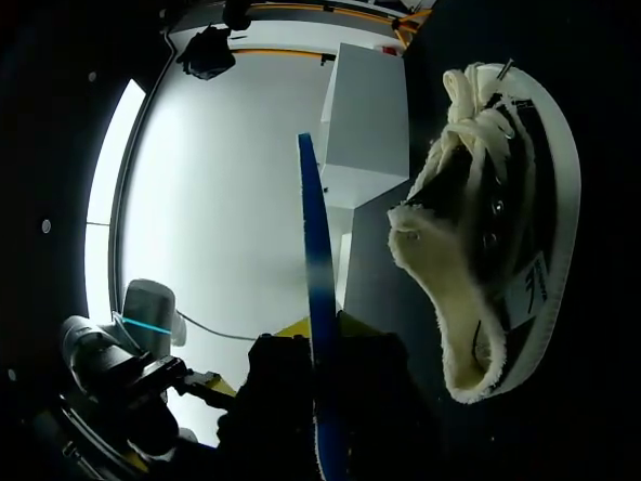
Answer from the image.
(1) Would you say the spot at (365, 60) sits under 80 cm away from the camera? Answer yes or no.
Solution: yes
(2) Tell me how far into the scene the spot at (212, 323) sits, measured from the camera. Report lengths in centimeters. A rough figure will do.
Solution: 155 cm
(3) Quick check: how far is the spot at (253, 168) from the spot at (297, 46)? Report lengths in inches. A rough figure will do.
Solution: 51 in
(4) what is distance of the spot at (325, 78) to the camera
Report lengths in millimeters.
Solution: 1463 mm
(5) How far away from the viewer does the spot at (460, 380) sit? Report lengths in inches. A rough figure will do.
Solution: 5 in
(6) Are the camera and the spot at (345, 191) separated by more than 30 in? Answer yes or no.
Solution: no
